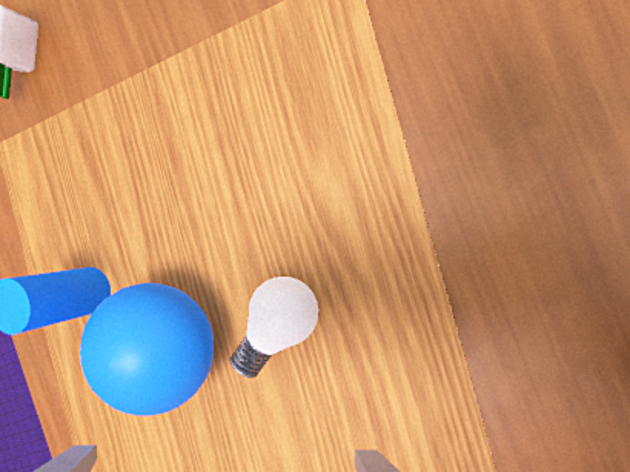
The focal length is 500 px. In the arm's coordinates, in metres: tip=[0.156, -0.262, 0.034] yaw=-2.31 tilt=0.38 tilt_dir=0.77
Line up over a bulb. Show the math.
Bulb: pixel (275, 323)
Spot straight below the gripper: (335, 344)
Gap right in the picture ~ -0.020 m
Gap up in the picture ~ 0.016 m
Picture right, in the arm's axes = (cos(yaw), sin(yaw)) = (cos(-2.31), sin(-2.31)) = (-0.674, -0.739)
Picture up, in the arm's axes = (-sin(yaw), cos(yaw)) = (0.739, -0.674)
Move = gap right * picture right + gap up * picture up = -0.020 * (-0.674, -0.739) + 0.016 * (0.739, -0.674) = (0.025, 0.004) m
New position = tip + move = (0.156, -0.262) + (0.025, 0.004) = (0.181, -0.258) m
Distance to move = sqrt(0.025**2 + 0.004**2) = 0.025 m
Already lined up (within 0.02 m)? 0.025 >= 0.02, so no
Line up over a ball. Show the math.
Ball: pixel (146, 349)
Spot straight below the gripper: (335, 344)
Gap right in the picture ~ -0.071 m
Gap up in the picture ~ 0.004 m
Picture right, in the arm's axes = (cos(yaw), sin(yaw)) = (cos(-2.31), sin(-2.31)) = (-0.674, -0.739)
Picture up, in the arm's axes = (-sin(yaw), cos(yaw)) = (0.739, -0.674)
Move = gap right * picture right + gap up * picture up = -0.071 * (-0.674, -0.739) + 0.004 * (0.739, -0.674) = (0.051, 0.050) m
New position = tip + move = (0.156, -0.262) + (0.051, 0.050) = (0.207, -0.212) m
Distance to move = sqrt(0.051**2 + 0.050**2) = 0.071 m
Already lined up (within 0.02 m)? 0.071 >= 0.02, so no
